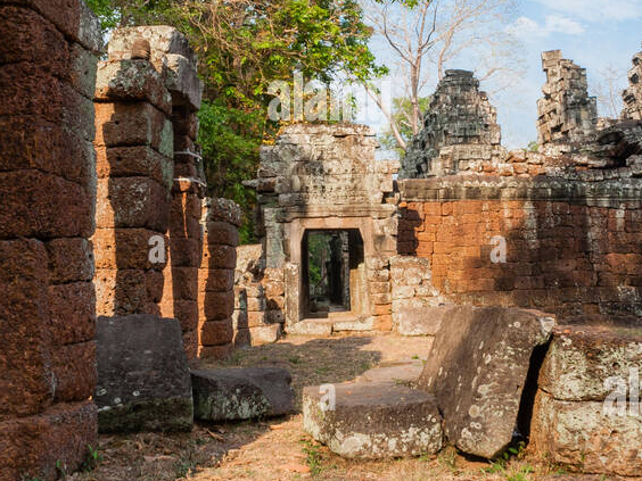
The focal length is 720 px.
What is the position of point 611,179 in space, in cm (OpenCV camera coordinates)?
(693, -150, 1698)

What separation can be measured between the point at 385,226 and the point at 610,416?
35.6 feet

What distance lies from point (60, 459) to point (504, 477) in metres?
2.85

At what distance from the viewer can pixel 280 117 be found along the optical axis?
61.3 ft

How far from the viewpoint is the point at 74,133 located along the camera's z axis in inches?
198

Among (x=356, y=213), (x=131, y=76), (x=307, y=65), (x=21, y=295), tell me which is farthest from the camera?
(x=307, y=65)

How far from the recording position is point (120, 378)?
585 centimetres

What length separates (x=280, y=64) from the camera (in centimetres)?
1855

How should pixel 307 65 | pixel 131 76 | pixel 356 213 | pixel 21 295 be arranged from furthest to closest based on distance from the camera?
pixel 307 65
pixel 356 213
pixel 131 76
pixel 21 295

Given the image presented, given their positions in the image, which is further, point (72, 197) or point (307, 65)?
point (307, 65)

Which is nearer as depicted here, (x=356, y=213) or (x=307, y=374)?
(x=307, y=374)

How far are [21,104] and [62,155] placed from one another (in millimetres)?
432

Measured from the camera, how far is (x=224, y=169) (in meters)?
21.0

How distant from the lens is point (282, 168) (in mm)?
15750

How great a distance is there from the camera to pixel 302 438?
233 inches

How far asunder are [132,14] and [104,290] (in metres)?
12.9

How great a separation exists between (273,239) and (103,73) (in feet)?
28.6

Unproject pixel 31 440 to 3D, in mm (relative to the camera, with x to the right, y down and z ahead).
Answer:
(-1769, 1200, 4575)

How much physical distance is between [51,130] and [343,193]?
11.1 m

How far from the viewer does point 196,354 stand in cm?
943

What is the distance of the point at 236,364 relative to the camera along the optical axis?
34.5 ft

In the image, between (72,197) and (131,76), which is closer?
(72,197)

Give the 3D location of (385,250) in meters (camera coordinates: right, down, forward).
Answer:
(1.38, 0.17, 15.52)
